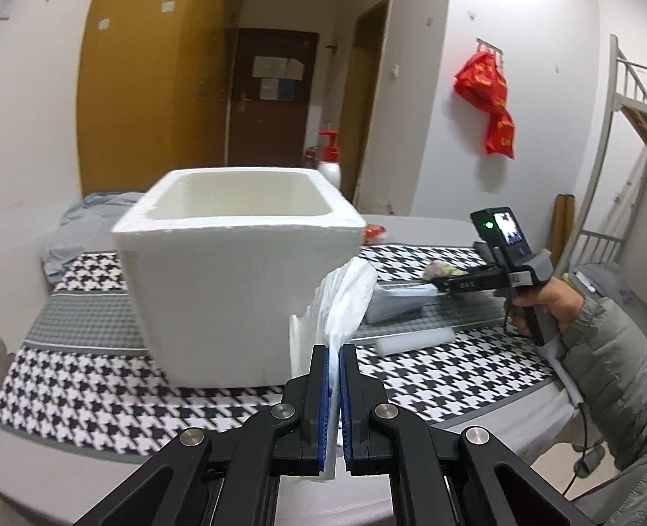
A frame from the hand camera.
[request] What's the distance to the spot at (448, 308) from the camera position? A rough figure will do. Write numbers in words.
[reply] forty centimetres
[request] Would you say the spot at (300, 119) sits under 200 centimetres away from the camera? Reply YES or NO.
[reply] NO
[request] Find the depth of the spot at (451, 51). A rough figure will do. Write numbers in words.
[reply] one hundred thirteen centimetres
